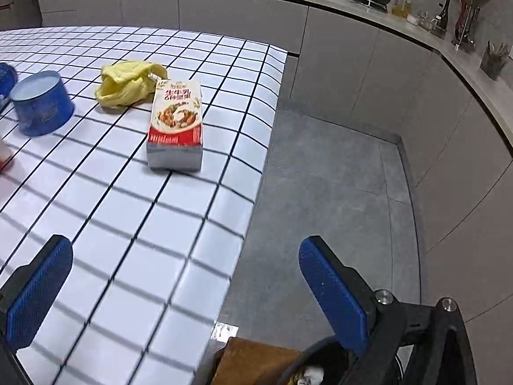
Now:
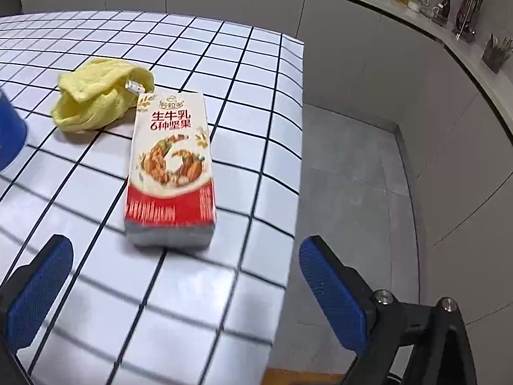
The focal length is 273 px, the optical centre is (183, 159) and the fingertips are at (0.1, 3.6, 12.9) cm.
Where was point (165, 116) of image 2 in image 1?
[174, 92]
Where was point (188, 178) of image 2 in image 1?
[187, 123]
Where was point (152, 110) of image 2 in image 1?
[166, 89]
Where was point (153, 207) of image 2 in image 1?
[165, 137]
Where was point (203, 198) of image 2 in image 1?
[195, 132]
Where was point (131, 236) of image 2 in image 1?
[150, 160]
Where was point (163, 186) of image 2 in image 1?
[171, 127]
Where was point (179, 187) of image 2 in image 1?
[181, 128]
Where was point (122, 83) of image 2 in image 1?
[146, 74]
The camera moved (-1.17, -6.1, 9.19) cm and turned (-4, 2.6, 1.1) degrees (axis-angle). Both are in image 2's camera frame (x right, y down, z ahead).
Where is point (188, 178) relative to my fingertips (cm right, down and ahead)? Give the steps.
Same point in image 1: (187, 123)
Lens distortion: small
Without the rotation = (187, 123) rotated by (4, -2.6, -1.1) degrees = (174, 103)
Disparity in y = 103 - 178 = -75 px
Pixels from centre = 103 - 159 = -56 px
Depth = (focal length * move down - pixels from centre * move ahead) / disparity = (273 * (-6.1) - (-56) * 9.19) / (-75) = (-1665.3 - (-514.64)) / (-75) = -1150.66 / (-75) = 15.3 cm
Right of the camera = (x - centre x) * depth / focal length = (188 - 183) * 15.3 / 273 = 0.3 cm
Down from the camera = (y - centre y) * depth / focal length = (178 - 159) * 15.3 / 273 = 1.1 cm
Offset = (right, down, depth) - fingertips = (0.3, 1.1, 15.3) - (0.1, 3.6, 12.9) = (0.2, -2.5, 2.4) cm
Between the fingers? no
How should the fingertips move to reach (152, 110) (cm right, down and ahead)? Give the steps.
Same point in image 1: (166, 89)
Lens distortion: small
Without the rotation = (166, 89) rotated by (4, -2.6, -1.1) degrees = (151, 68)
Disparity in y = 68 - 110 = -42 px
Pixels from centre = 68 - 159 = -91 px
Depth = (focal length * move down - pixels from centre * move ahead) / disparity = (273 * (-6.1) - (-91) * 9.19) / (-42) = (-1665.3 - (-836.29)) / (-42) = -829.01 / (-42) = 19.7 cm
Right of the camera = (x - centre x) * depth / focal length = (152 - 183) * 19.7 / 273 = -2.2 cm
Down from the camera = (y - centre y) * depth / focal length = (110 - 159) * 19.7 / 273 = -3.5 cm
Offset = (right, down, depth) - fingertips = (-2.2, -3.5, 19.7) - (0.1, 3.6, 12.9) = (-2.3, -7.1, 6.8) cm
Between the fingers? no
